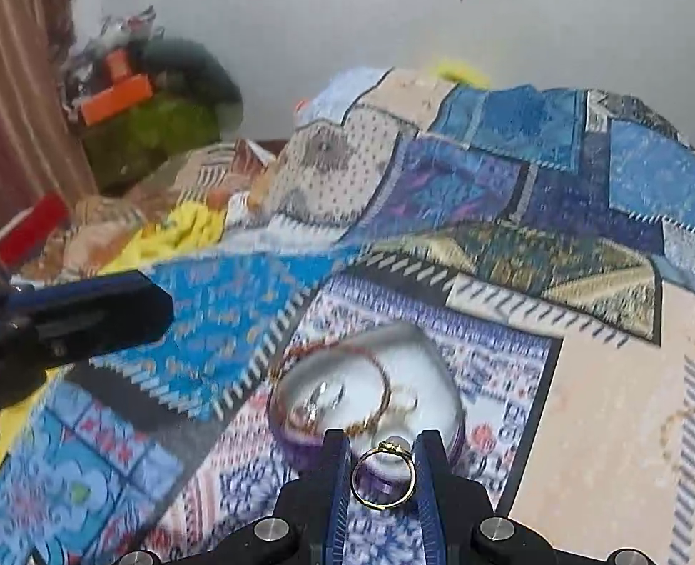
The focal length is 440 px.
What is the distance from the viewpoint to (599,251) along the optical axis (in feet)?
1.103

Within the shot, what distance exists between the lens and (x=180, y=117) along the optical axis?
5.341 feet

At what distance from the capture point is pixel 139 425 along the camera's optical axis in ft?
0.819

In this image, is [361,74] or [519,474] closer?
[519,474]

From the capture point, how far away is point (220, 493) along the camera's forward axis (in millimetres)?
216

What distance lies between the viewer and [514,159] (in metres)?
0.630

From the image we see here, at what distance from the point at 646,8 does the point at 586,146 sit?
0.866m

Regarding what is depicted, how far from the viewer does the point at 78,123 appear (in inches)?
59.62

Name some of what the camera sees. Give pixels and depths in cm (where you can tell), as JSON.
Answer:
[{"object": "gold ring", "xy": [384, 476]}, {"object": "bed", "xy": [638, 406], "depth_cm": 22.0}, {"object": "purple heart tin", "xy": [294, 397], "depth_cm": 22.3}]

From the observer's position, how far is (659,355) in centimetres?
24.6

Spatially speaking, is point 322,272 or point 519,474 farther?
point 322,272

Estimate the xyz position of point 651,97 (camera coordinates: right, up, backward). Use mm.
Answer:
(956, 636, -1087)

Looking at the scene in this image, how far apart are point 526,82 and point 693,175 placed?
0.898m

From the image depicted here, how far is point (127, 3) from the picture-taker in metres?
1.631

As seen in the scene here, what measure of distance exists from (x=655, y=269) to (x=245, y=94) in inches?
69.87

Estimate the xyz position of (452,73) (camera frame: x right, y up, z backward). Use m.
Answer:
(0.343, 0.724, -1.368)

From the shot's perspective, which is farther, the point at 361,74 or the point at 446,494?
the point at 361,74

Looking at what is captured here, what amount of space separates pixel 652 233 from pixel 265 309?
1.650 ft
